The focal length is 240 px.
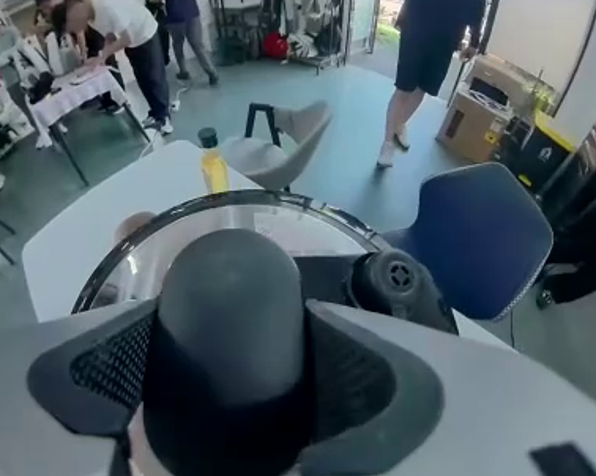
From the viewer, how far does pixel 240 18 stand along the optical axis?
301.3 cm

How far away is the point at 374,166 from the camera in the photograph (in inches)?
79.51

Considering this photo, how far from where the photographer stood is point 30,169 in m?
1.639

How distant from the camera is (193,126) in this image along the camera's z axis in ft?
7.224

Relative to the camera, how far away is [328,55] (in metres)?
2.958

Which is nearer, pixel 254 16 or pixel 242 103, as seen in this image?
pixel 242 103

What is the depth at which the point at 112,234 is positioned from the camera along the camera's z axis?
514 mm

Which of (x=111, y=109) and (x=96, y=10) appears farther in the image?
(x=111, y=109)

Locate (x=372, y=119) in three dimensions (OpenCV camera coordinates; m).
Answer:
(0.857, -1.225, 2.407)

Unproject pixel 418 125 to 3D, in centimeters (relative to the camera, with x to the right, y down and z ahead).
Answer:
(136.1, -113.7, 239.8)

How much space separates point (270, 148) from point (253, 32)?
11.418ft

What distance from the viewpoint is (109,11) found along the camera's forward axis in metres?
0.925

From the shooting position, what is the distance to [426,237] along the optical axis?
0.929m

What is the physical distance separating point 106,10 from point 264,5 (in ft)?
8.468

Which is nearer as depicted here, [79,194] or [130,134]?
[79,194]

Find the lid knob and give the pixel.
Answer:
(229,330)

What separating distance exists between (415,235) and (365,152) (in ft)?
4.449

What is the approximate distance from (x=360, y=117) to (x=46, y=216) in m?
3.312
